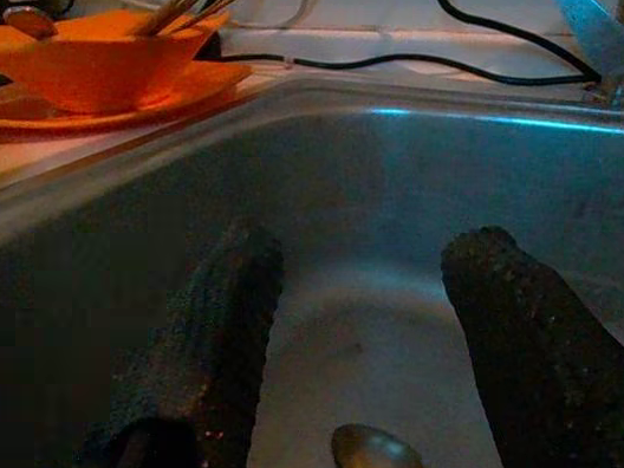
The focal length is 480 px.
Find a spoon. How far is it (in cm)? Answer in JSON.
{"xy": [377, 462], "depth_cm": 28.7}
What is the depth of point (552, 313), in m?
0.07
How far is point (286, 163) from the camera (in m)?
0.35
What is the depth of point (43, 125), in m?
0.32
